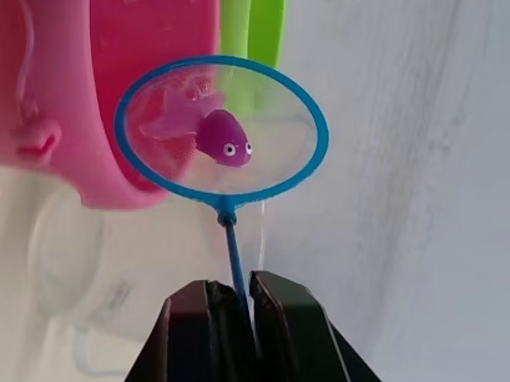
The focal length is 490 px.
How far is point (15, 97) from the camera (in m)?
0.123
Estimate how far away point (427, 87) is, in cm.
67.2
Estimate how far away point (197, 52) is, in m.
0.192
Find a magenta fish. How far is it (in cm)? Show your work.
Location: (222, 137)
Edges: (165, 107), (247, 139)
Size in pixels = √((247 − 165)² + (139 − 107)²) = 88 px
True size ≈ 2.9 cm
Depth = focal length × true size ÷ size in pixels = 490 × 2.9 ÷ 88 = 16.1 cm
